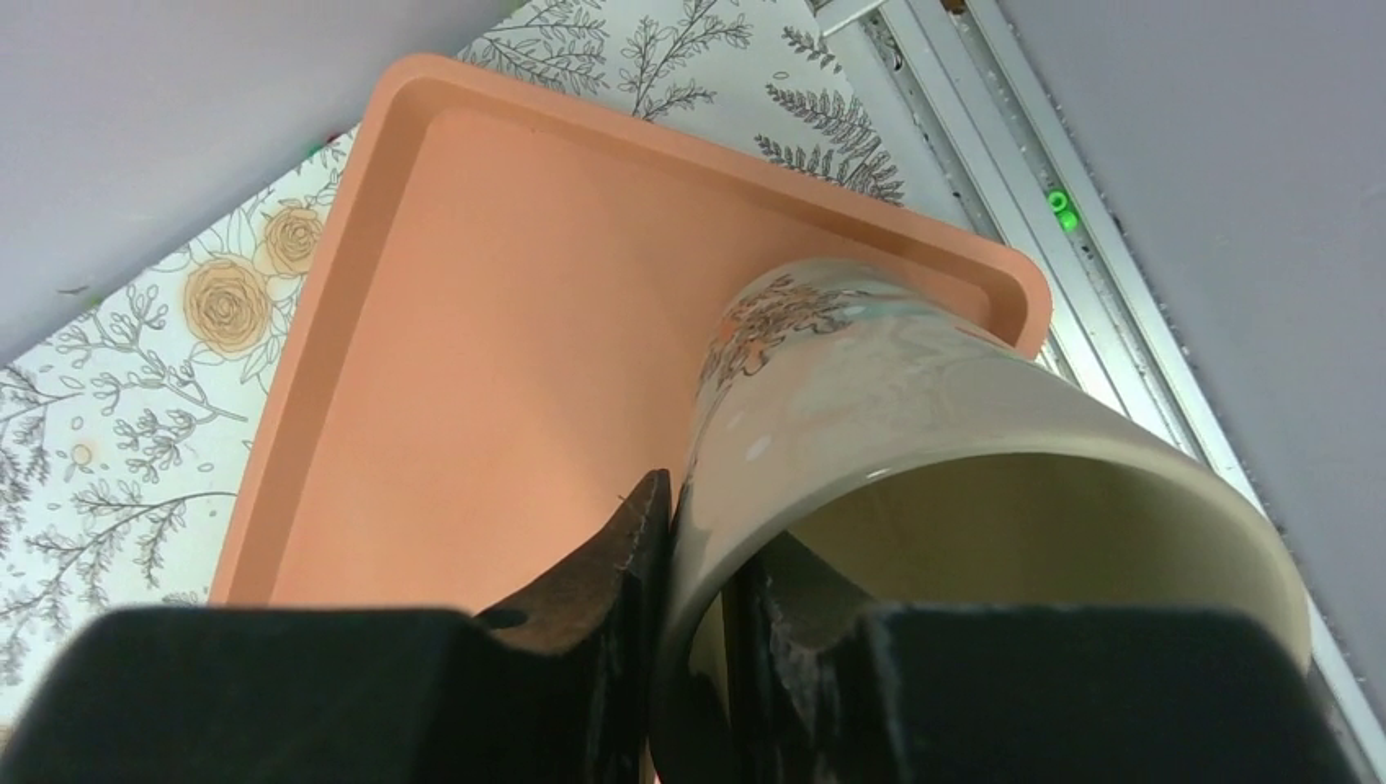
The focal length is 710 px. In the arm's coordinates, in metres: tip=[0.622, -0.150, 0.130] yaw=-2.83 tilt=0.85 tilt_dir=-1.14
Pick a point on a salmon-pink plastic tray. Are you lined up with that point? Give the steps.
Salmon-pink plastic tray: at (551, 236)
Where the gripper would land, going straight down: (735, 443)
Error right in the picture ≈ -0.064 m
Error up in the picture ≈ 0.071 m
Picture right, in the arm's axes = (cos(yaw), sin(yaw)) = (cos(-2.83), sin(-2.83)) = (-0.952, -0.307)
Picture up, in the arm's axes = (-sin(yaw), cos(yaw)) = (0.307, -0.952)
Move = error right × picture right + error up × picture up = -0.064 × (-0.952, -0.307) + 0.071 × (0.307, -0.952) = (0.083, -0.048) m
Goal = tip + move = (0.622, -0.150) + (0.083, -0.048) = (0.705, -0.198) m
Distance to move = √(0.083² + (-0.048)²) = 0.096 m
Lined up (within 0.02 m)? 0.096 ≥ 0.02, so no
